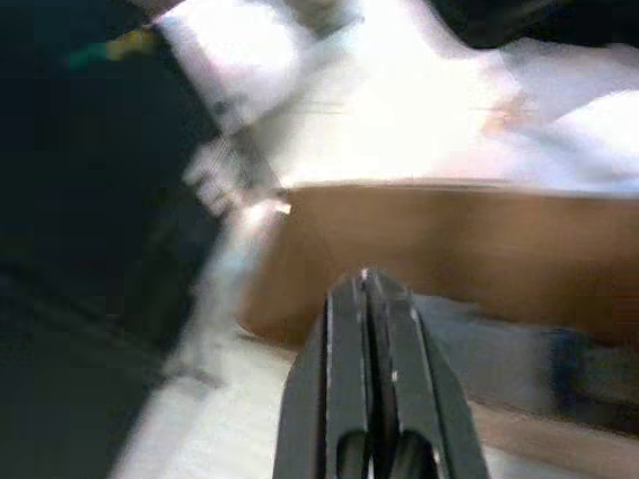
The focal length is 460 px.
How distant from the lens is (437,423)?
0.067m

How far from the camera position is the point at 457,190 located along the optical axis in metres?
0.446

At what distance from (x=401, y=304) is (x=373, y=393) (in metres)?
0.019

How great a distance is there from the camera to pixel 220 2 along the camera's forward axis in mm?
1050

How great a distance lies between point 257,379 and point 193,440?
6.03 inches

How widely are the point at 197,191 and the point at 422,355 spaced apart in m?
0.819

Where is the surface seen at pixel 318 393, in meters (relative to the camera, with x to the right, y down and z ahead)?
(0.000, 0.024, 0.073)

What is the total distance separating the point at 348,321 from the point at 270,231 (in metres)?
0.486

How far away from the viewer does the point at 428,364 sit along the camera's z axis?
3.00 inches

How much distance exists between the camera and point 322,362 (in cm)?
7.8

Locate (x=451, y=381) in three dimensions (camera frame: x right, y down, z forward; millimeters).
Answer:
(22, 24, 77)

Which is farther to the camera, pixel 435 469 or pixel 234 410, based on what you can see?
pixel 234 410

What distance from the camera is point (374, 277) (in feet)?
0.318

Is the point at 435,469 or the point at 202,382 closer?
the point at 435,469

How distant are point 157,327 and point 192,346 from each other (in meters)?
0.102

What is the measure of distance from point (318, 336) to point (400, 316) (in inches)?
0.59

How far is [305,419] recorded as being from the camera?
0.230ft

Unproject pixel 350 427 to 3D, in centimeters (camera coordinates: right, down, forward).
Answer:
(0.4, 2.7, 6.7)

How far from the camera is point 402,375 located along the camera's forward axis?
0.236ft

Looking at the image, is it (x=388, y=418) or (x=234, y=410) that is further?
(x=234, y=410)

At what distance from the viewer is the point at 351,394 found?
0.233 feet
